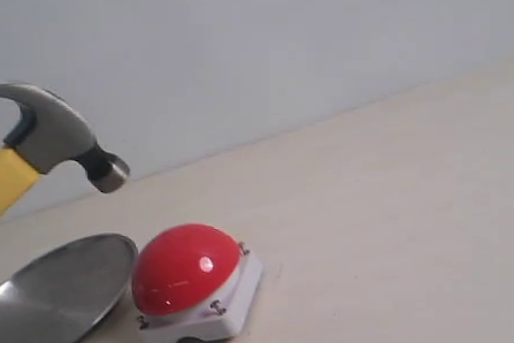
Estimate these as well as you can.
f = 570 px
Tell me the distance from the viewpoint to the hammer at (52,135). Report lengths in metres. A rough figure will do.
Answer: 0.38 metres or so.
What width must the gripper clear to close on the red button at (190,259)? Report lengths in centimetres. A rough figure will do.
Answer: Roughly 9 centimetres.
